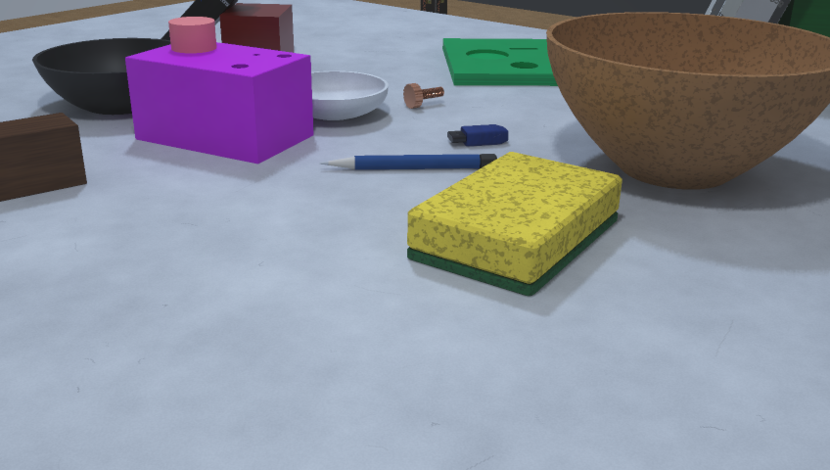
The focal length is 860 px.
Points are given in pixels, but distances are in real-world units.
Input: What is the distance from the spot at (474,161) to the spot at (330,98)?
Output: 17.5 cm
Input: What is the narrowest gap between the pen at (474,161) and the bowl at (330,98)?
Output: 7.6 cm
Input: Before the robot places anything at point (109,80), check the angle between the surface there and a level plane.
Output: 71 degrees
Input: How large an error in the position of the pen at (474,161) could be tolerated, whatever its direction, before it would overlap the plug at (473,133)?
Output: 3.5 cm
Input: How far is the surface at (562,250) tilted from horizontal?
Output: 88 degrees
